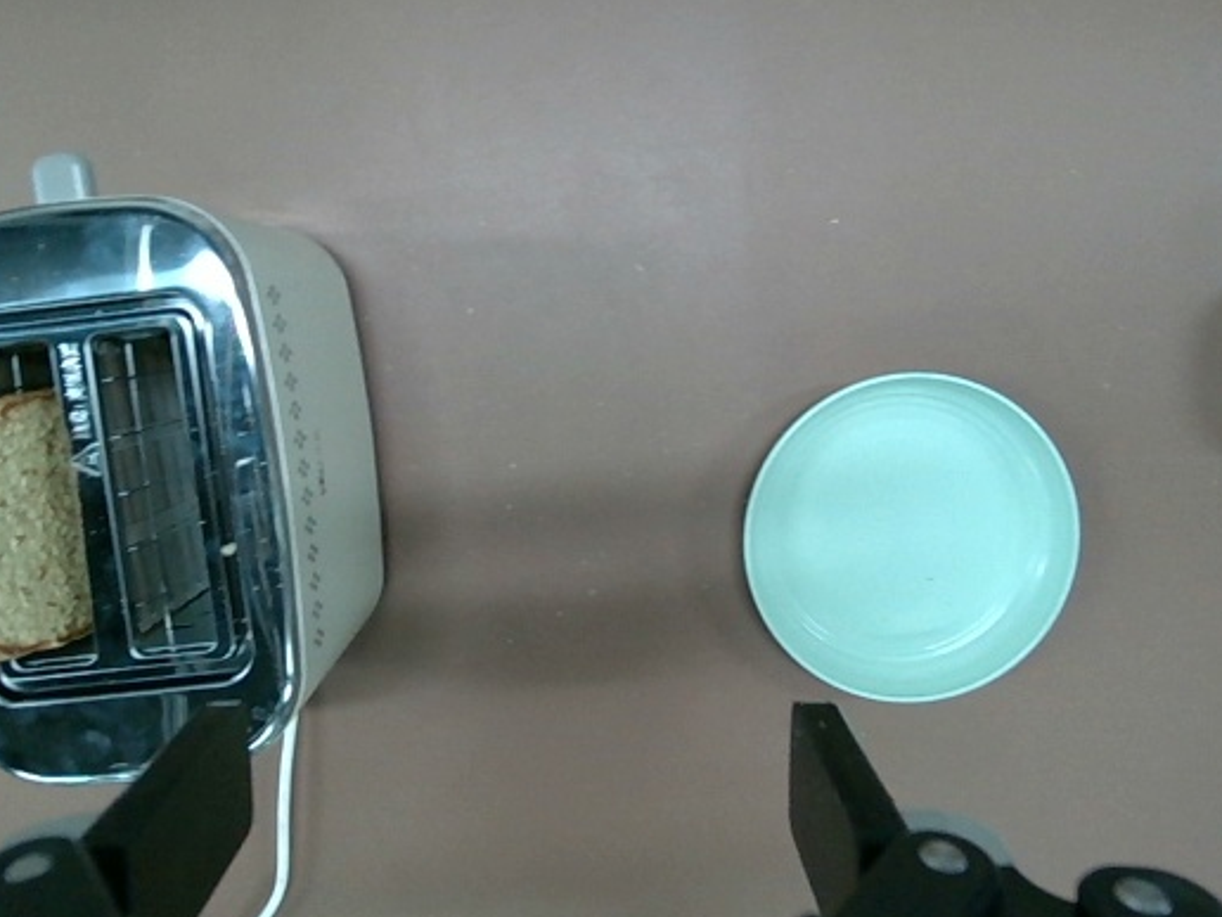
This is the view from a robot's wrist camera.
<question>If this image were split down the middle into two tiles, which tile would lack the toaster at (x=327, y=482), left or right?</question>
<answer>right</answer>
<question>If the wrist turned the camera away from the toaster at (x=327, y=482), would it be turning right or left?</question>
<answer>right</answer>
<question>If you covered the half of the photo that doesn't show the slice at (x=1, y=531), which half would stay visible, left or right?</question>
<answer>left</answer>
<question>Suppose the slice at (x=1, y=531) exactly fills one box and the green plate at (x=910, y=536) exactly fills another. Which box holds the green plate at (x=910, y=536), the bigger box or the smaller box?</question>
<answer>the bigger box</answer>
